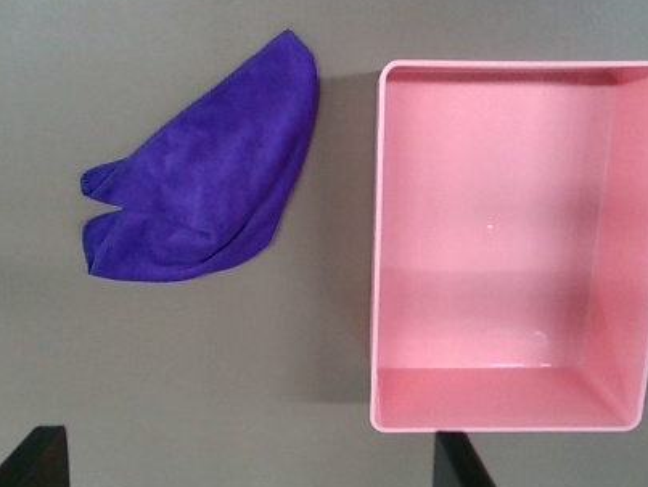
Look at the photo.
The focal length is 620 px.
Operator: the point at x=383, y=240 further than 29 cm from cam
Reply YES or NO.
Robot: YES
Operator: Find how much deeper the point at x=555, y=449 is than the point at x=322, y=142 in this image. [cm]
Robot: approximately 10.5 cm
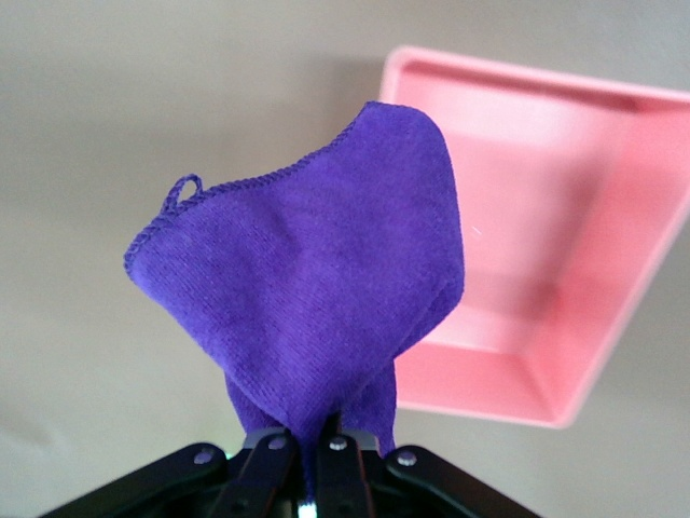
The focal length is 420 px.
Operator: the point at x=371, y=489 further than 20 cm from cam
Reply YES or NO.
Robot: NO
Operator: Find how much deeper the point at x=42, y=469 is than the point at x=496, y=24 in this image. [cm]
Robot: approximately 33.5 cm
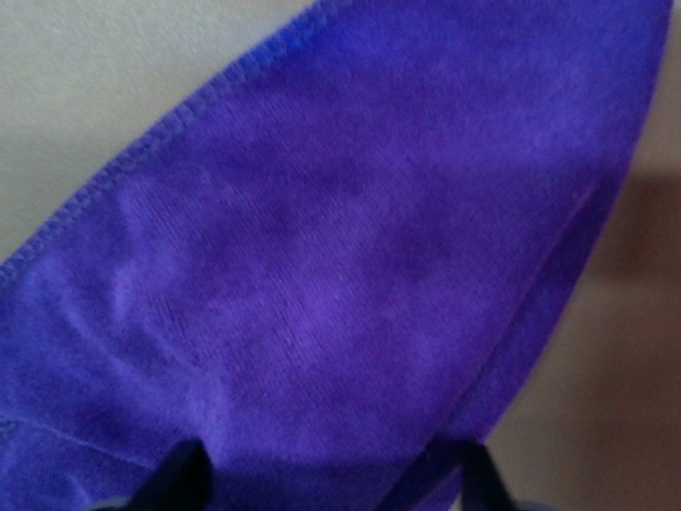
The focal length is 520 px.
Operator: the point at x=536, y=279 further than 32 cm from cam
Reply YES or NO.
Robot: NO
